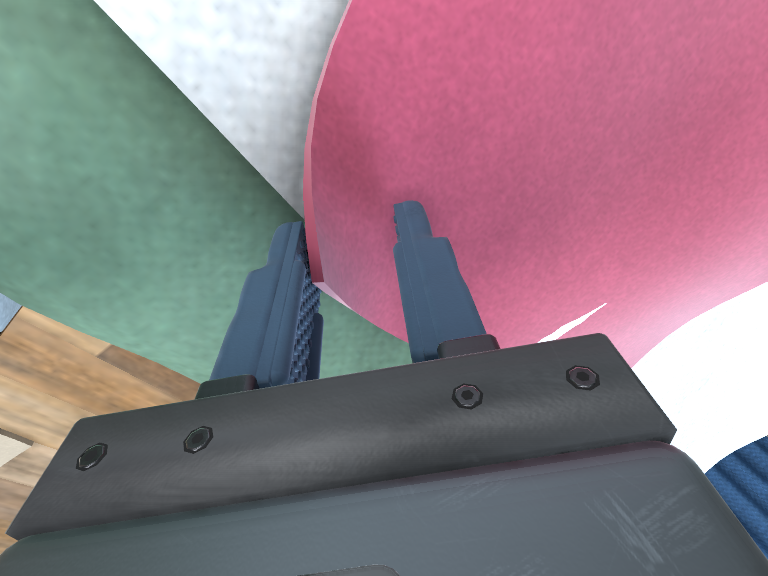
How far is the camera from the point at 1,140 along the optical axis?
0.12 m

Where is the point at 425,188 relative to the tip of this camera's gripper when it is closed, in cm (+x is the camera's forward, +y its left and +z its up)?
(1.1, -2.8, 2.4)

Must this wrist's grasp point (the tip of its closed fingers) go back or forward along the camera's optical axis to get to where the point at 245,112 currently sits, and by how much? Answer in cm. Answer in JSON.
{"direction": "back", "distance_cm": 1.9}

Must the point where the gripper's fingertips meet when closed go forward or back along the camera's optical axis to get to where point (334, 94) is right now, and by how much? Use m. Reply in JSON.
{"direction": "back", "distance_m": 0.020}

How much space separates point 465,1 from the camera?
0.13m

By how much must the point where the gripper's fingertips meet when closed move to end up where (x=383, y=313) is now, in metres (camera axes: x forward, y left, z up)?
(0.034, -0.011, -0.029)

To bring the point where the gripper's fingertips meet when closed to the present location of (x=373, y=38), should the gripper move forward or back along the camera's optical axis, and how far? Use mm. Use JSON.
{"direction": "back", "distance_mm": 22}

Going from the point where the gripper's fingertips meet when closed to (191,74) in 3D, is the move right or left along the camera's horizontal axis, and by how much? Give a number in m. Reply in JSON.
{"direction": "left", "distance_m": 0.048}

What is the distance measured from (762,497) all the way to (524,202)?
1165mm

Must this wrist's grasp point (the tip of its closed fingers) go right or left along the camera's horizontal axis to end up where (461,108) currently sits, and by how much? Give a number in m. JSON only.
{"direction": "right", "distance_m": 0.041}

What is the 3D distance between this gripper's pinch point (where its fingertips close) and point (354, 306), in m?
0.03

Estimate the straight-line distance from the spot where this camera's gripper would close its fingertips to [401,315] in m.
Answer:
0.05

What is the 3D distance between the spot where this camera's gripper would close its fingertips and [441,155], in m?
0.05

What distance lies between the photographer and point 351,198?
147 mm

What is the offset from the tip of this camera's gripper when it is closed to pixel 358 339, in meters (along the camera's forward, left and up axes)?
(0.066, 0.003, -0.045)

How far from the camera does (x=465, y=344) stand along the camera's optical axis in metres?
0.08

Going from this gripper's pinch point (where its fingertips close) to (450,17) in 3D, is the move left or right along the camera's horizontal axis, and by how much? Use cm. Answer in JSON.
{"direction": "right", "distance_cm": 3.4}

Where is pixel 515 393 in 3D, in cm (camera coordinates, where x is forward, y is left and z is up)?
(6.0, -2.0, -1.6)

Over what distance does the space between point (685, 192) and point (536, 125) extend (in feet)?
0.31

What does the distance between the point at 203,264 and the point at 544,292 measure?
16.7 cm
